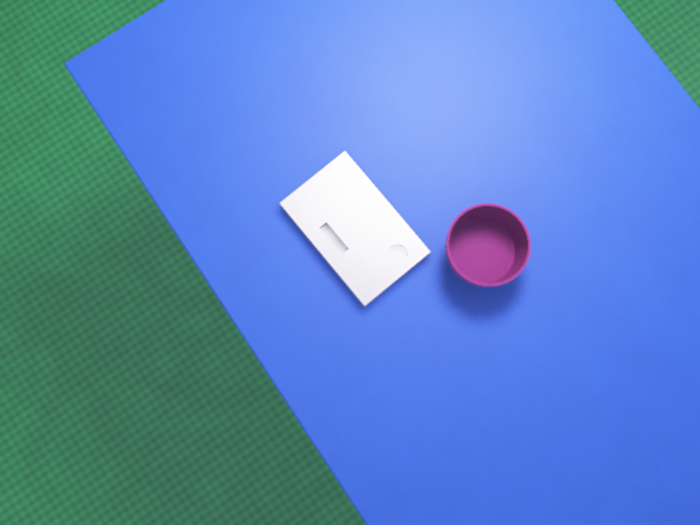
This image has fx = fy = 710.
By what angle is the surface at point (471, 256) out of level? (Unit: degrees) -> 0°.
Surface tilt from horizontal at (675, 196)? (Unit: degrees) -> 0°.
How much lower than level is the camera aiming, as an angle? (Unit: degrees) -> 81°.
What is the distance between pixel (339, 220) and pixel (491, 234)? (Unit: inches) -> 7 inches.
